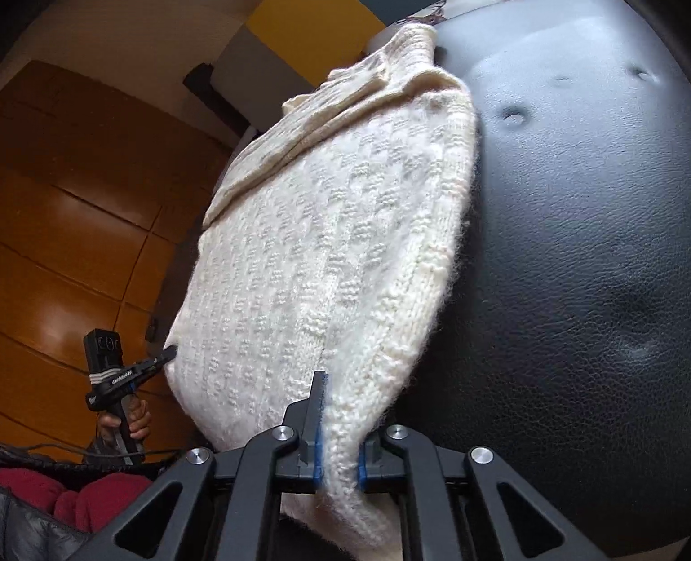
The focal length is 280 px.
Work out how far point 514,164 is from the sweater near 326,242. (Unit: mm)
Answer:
131
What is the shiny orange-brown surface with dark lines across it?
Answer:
It is the floor.
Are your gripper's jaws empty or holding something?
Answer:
Holding something
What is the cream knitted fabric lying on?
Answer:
A black leather-like seat
